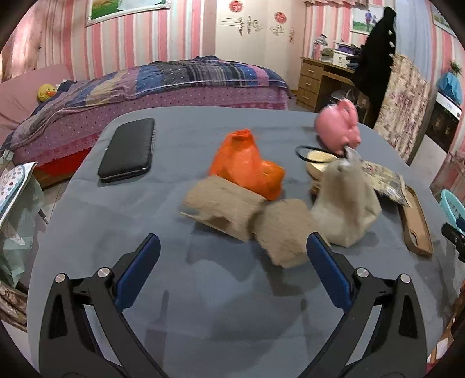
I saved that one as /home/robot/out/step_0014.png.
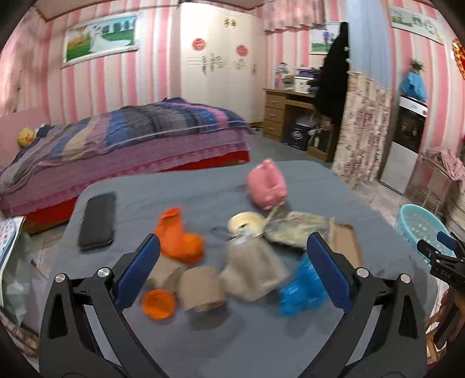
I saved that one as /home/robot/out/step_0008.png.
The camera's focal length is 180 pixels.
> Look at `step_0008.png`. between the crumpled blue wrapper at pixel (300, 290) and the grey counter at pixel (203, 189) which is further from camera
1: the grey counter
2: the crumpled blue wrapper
1
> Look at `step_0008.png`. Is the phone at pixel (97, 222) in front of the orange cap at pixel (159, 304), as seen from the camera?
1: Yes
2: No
2
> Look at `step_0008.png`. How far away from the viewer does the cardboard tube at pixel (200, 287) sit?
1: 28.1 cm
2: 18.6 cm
2
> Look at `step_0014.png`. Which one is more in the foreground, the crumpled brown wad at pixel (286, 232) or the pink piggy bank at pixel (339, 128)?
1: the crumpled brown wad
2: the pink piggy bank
1
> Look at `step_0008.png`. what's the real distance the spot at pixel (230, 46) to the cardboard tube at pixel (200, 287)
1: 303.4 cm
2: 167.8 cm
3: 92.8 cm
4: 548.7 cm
1
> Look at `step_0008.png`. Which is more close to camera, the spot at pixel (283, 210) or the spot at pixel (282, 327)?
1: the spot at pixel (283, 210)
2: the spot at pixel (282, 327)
2
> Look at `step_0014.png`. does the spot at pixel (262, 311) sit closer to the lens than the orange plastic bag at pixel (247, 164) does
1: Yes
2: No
1
